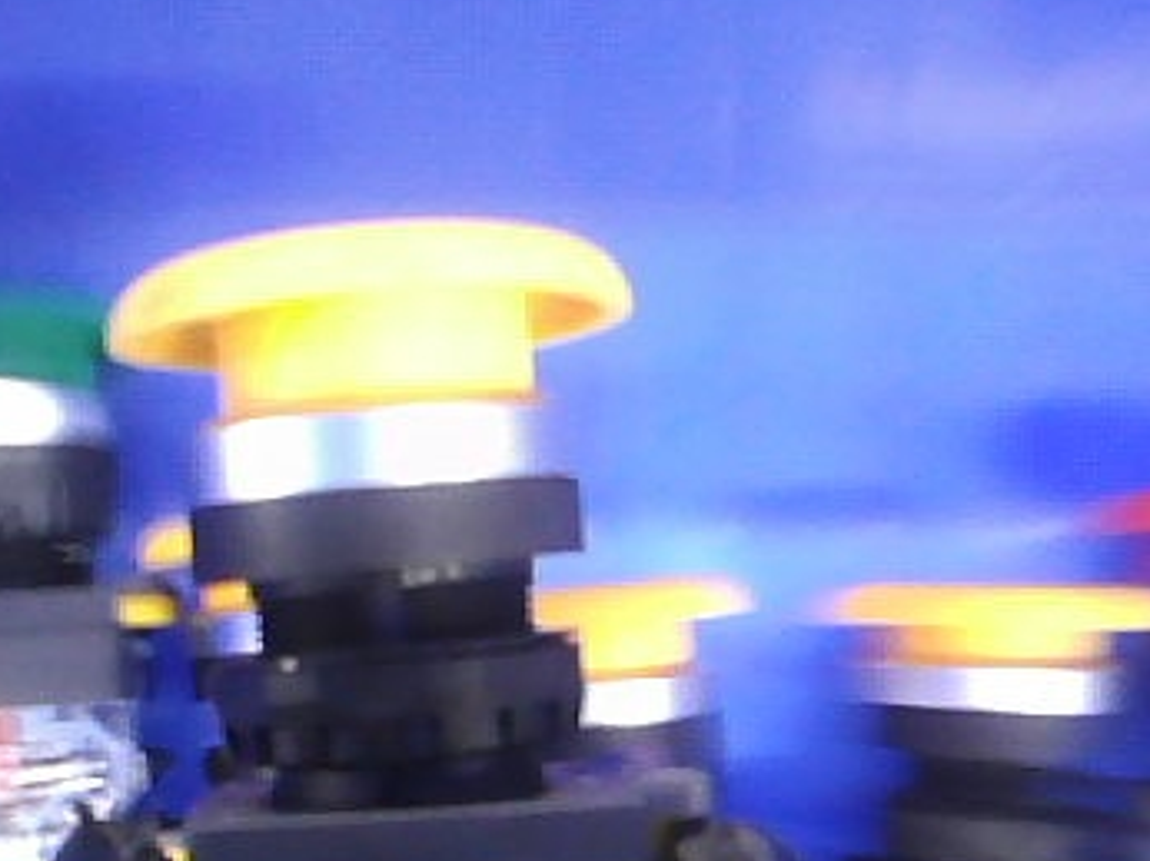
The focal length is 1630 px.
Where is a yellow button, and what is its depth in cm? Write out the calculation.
Position in the image: (413, 307)
Edges: (107, 331), (628, 299)
Span in the image = √((628 - 107)² + (331 - 299)²) = 522 px
True span ≈ 4.0 cm
Depth = focal length × true span / span in the image = 1630 × 4.0 / 522 = 12.5 cm
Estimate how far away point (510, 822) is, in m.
0.109
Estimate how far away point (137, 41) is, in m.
0.184
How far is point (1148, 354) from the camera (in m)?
0.239
